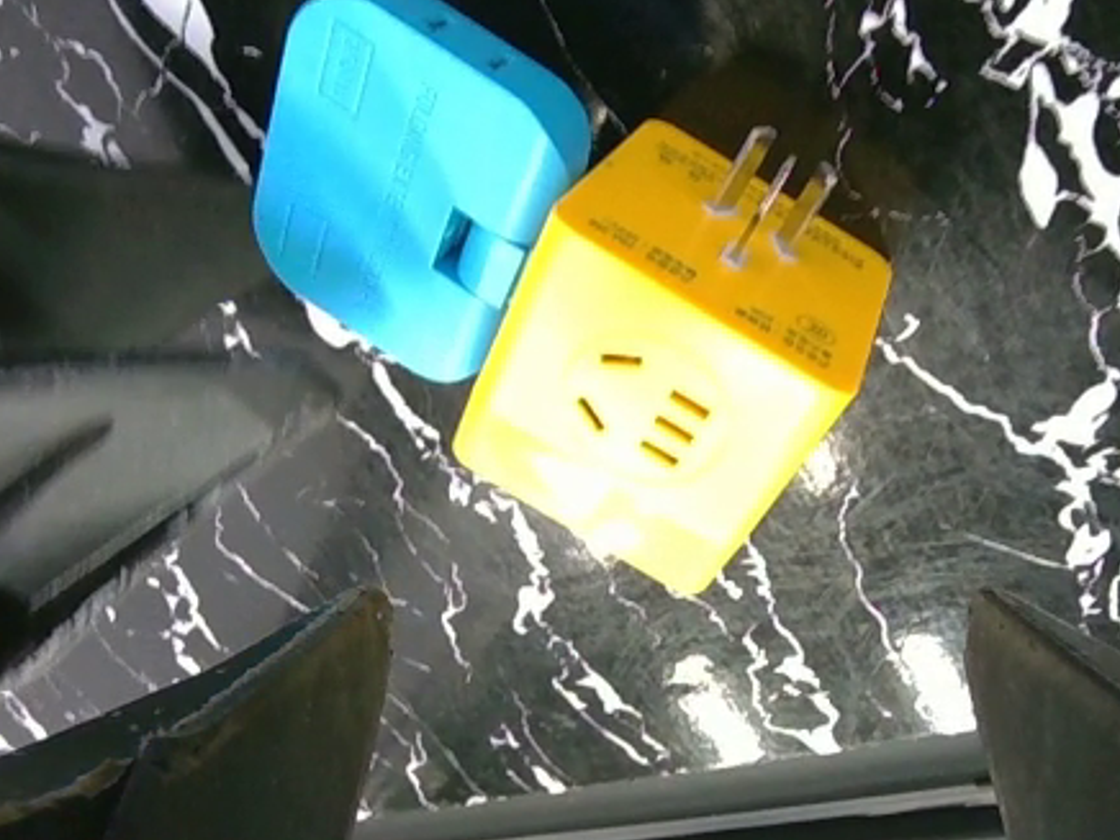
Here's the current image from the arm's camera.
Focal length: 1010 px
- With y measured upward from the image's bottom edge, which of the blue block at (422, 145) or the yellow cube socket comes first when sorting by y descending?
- The blue block.
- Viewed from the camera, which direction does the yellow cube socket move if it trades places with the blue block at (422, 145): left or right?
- Left.
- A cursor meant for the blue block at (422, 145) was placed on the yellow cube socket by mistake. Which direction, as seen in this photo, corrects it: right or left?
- Left.
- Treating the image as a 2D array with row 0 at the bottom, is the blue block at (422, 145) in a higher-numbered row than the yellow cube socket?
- Yes.
